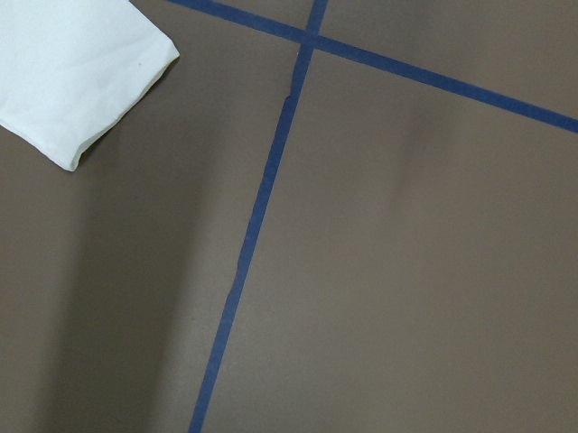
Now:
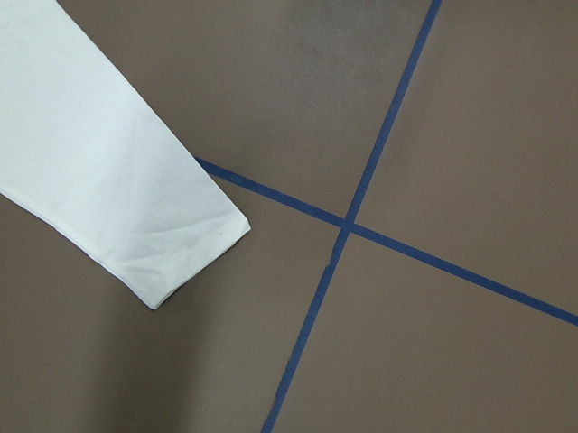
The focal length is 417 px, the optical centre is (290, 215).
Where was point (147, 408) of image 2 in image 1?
[84, 291]
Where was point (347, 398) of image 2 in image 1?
[327, 261]
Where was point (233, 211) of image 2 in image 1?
[152, 33]
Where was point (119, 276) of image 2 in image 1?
[18, 132]
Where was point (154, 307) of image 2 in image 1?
[69, 167]
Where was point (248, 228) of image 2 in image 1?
[176, 53]
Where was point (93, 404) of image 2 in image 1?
[18, 292]
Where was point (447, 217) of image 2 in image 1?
[445, 16]
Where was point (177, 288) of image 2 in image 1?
[96, 142]
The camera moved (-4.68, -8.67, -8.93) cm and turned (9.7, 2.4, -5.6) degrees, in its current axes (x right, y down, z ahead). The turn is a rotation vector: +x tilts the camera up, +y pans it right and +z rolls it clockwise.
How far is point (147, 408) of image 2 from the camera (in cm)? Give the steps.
In image 1: (84, 291)
Lens distortion: small
Without the rotation = (84, 291) rotated by (-9.7, -2.4, 5.6) degrees = (42, 346)
Disparity in x = 42 - 147 = -105 px
Pixels from centre = 42 - 290 = -248 px
Depth = (focal length × move right - pixels from centre × move ahead) / disparity = (417 × (-4.68) - (-248) × (-8.93)) / (-105) = (-1951.56 - 2214.64) / (-105) = -4166.2 / (-105) = 39.7 cm
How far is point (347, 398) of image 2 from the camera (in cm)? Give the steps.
In image 1: (327, 261)
Lens distortion: small
Without the rotation = (327, 261) rotated by (-9.7, -2.4, 5.6) degrees = (302, 337)
Disparity in y = 337 - 398 = -61 px
Pixels from centre = 337 - 215 = 122 px
Depth = (focal length × move down - pixels from centre × move ahead) / disparity = (417 × (-8.67) - 122 × (-8.93)) / (-61) = (-3615.39 - (-1089.46)) / (-61) = -2525.93 / (-61) = 41.4 cm
